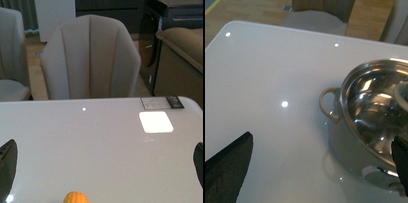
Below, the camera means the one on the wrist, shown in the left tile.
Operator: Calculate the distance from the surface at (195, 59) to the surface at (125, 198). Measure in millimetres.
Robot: The distance is about 1074mm.
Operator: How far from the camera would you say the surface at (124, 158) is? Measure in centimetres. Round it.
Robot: Maybe 56cm.
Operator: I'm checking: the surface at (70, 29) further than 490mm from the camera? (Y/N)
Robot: Y
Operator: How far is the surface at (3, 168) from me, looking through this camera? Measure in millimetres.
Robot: 82mm, roughly.
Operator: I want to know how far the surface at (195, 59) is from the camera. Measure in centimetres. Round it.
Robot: It's 129cm away.
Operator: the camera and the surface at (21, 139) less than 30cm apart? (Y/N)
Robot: N
